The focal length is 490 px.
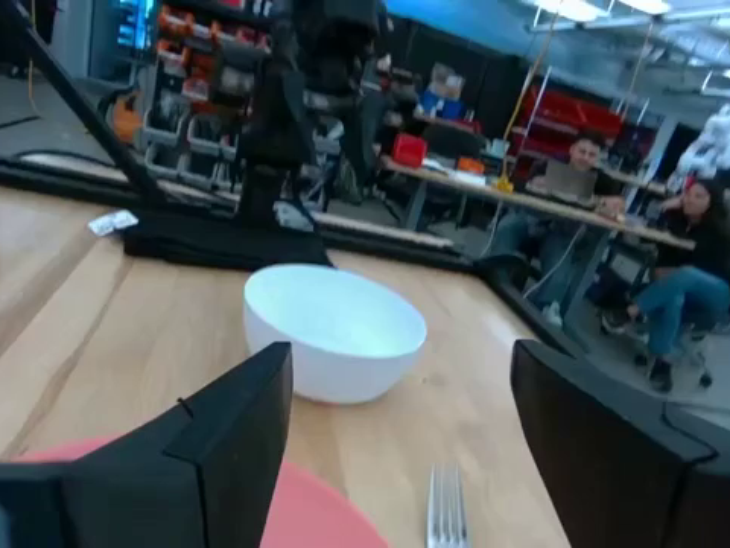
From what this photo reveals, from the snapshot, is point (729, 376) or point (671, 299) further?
point (729, 376)

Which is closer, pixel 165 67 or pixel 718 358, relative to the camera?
pixel 165 67

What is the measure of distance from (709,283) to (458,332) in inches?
110.03

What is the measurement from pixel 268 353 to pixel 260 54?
1.204ft

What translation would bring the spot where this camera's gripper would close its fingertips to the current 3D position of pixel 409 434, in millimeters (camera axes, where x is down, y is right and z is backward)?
(106, 27, -274)

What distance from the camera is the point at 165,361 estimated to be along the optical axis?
37.9 centimetres

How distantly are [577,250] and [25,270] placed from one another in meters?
3.016

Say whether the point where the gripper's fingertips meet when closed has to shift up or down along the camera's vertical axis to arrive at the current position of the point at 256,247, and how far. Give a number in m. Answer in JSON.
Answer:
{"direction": "up", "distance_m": 0.052}

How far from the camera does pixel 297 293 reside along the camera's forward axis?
46.7 centimetres

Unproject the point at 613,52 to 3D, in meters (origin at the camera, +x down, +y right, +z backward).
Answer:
(-1.885, 2.115, -4.212)

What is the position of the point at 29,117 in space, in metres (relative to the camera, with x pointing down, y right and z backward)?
(-0.999, -2.152, -3.074)

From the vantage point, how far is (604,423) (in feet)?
0.238

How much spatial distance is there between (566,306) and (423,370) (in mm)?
2766

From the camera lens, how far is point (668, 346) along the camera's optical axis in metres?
2.789

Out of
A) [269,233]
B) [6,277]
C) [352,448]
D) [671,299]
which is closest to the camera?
[352,448]

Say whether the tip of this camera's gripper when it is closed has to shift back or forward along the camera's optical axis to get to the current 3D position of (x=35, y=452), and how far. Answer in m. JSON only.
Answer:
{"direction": "forward", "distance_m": 0.156}

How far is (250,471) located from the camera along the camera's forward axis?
0.250ft

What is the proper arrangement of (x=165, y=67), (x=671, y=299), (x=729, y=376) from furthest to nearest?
(x=729, y=376) > (x=671, y=299) > (x=165, y=67)

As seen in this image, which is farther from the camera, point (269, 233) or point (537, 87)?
point (537, 87)

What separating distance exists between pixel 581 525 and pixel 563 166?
2.974 metres

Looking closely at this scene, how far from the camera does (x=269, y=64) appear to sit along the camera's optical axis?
0.412m

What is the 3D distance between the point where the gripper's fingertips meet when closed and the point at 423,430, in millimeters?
304

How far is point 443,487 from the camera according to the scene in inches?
13.33

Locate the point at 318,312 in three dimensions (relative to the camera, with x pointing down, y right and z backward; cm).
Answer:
(3.8, -4.6, -47.8)

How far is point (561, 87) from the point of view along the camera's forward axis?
3950mm

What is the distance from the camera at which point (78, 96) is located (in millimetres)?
602

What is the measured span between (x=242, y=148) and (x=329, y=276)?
0.266m
